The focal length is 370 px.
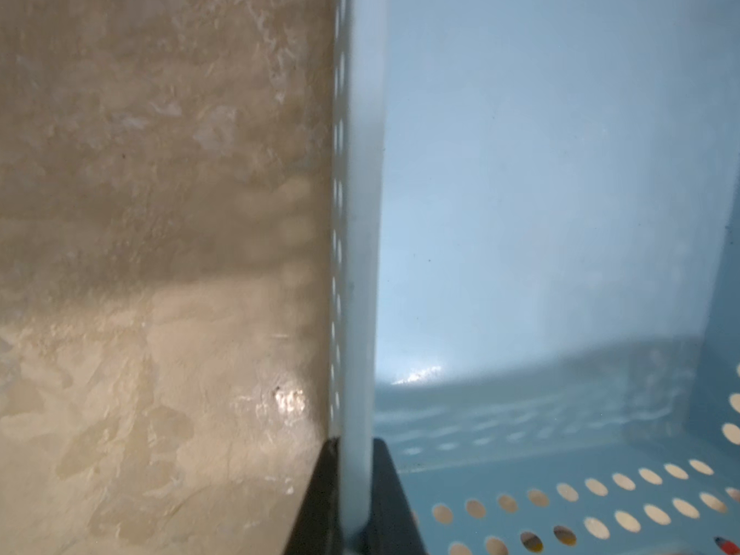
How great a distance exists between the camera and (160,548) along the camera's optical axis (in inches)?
6.05

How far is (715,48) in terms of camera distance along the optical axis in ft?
0.503

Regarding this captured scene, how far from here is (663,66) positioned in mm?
150

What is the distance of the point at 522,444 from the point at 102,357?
0.181m

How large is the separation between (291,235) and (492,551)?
135 millimetres

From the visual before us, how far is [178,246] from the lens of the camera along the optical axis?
0.123 metres

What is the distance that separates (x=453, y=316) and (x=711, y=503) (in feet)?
0.473

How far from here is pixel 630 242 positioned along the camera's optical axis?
16.9 cm

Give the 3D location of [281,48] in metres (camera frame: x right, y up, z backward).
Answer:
(-0.029, 0.069, -0.113)

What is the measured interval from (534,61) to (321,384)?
143 mm

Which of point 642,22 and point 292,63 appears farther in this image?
point 642,22

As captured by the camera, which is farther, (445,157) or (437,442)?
(437,442)

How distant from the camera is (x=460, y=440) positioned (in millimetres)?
173

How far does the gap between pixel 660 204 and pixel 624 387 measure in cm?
8.5

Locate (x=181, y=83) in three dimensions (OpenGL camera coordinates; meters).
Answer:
(-0.059, 0.057, -0.110)

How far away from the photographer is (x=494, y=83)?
0.440 ft

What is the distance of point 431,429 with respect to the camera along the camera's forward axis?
0.548 ft

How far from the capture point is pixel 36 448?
0.131 meters

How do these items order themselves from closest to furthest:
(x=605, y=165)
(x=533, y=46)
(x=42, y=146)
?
(x=42, y=146) → (x=533, y=46) → (x=605, y=165)

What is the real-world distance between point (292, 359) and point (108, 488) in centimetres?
8.1

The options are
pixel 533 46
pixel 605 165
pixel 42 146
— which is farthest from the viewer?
pixel 605 165

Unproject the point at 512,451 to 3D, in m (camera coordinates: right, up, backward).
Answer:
(0.067, -0.077, -0.182)

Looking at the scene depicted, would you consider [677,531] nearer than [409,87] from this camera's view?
No
